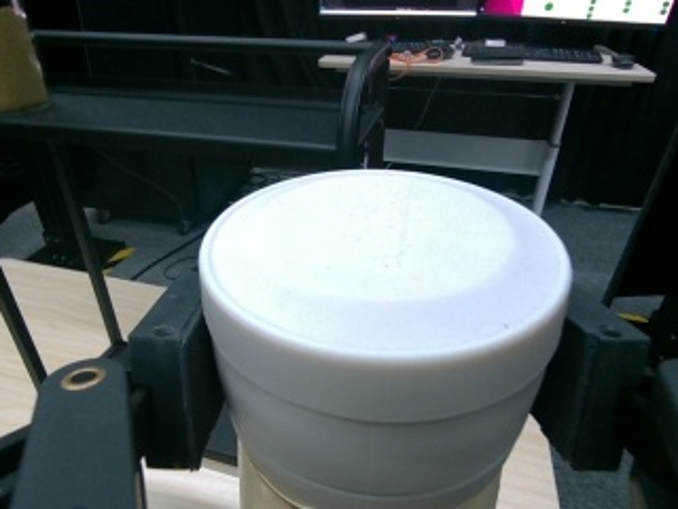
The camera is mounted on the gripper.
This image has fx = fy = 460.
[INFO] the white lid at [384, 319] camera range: 5.8 centimeters
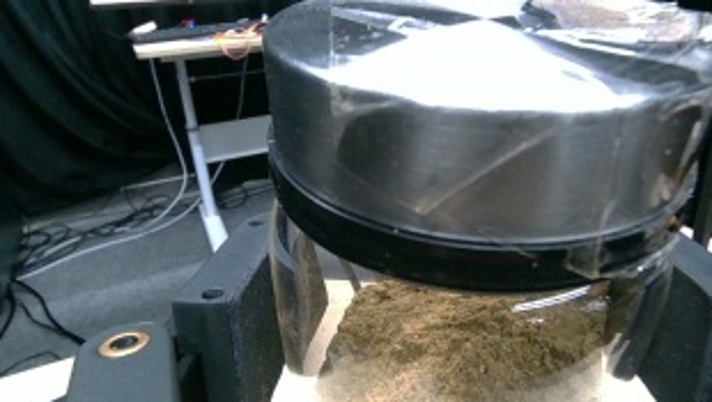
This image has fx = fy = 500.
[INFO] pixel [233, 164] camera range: 235.2 centimeters
